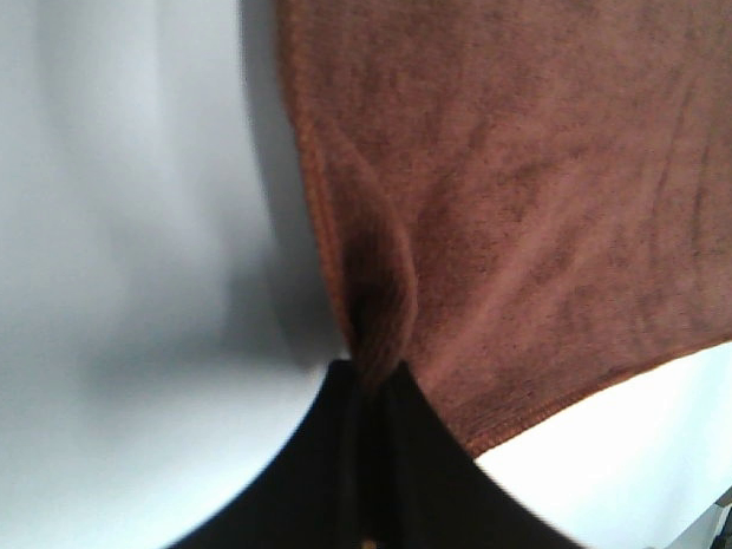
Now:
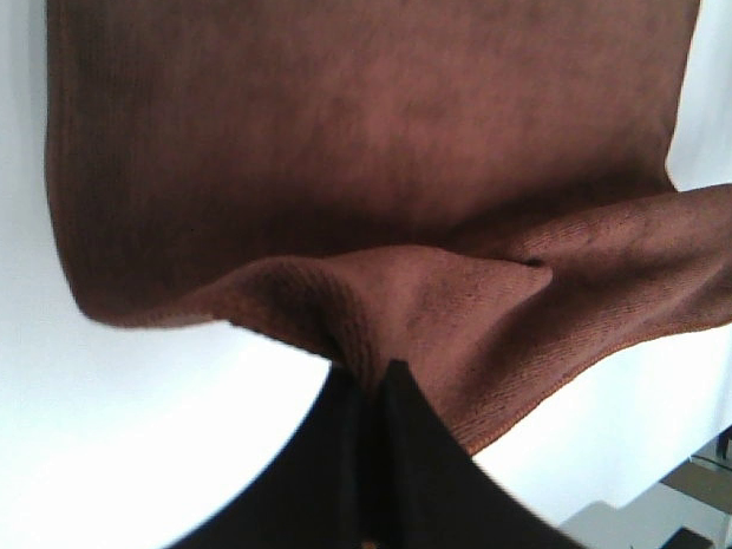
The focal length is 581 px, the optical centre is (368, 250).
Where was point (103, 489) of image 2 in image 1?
out of view
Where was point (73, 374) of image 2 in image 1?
out of view
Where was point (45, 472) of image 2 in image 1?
out of view
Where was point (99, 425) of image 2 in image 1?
out of view
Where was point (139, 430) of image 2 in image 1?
out of view
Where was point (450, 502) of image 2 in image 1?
on the gripper
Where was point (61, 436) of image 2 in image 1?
out of view
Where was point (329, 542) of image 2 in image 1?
on the gripper
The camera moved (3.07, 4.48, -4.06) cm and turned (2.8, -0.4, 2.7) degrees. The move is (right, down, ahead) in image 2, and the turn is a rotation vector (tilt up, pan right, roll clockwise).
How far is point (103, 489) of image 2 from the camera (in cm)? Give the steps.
Match in image 1: out of view, so can't triangulate
Depth by eye ≈ 16.9 cm
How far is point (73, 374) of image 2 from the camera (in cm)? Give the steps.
Match in image 1: out of view, so can't triangulate
Depth by eye ≈ 15.6 cm
